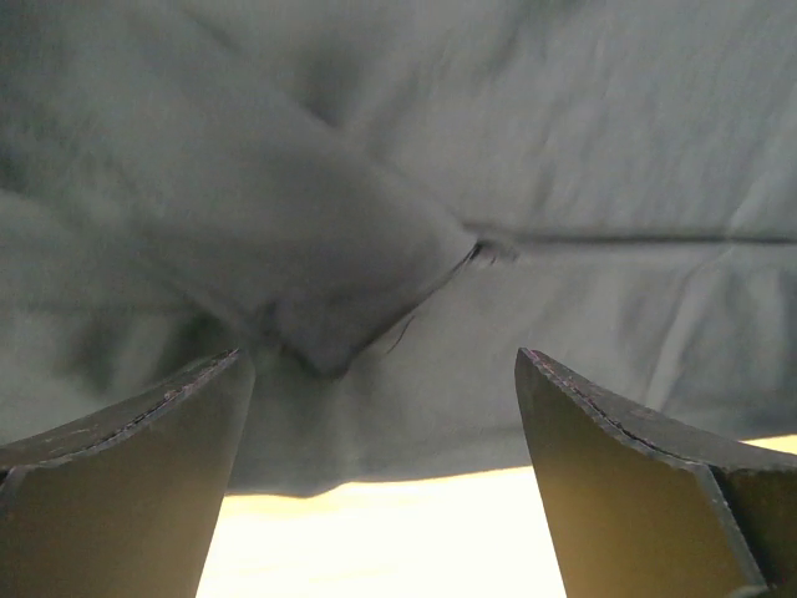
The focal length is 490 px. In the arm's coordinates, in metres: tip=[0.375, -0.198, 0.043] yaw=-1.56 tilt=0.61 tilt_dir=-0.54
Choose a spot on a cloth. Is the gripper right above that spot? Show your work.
Cloth: pixel (283, 173)
Going straight down, the gripper lands at: (358, 324)
Gap right in the picture ≈ -0.022 m
Gap up in the picture ≈ 0.054 m
Picture right, in the arm's axes = (cos(yaw), sin(yaw)) = (cos(-1.56), sin(-1.56)) = (0.011, -1.000)
Picture up, in the arm's axes = (-sin(yaw), cos(yaw)) = (1.000, 0.011)
Move = gap right × picture right + gap up × picture up = -0.022 × (0.011, -1.000) + 0.054 × (1.000, 0.011) = (0.054, 0.023) m
New position = tip + move = (0.375, -0.198) + (0.054, 0.023) = (0.429, -0.175) m
Length of the move = √(0.054² + 0.023²) = 0.059 m
Lined up (within 0.02 m)? 0.059 ≥ 0.02, so no
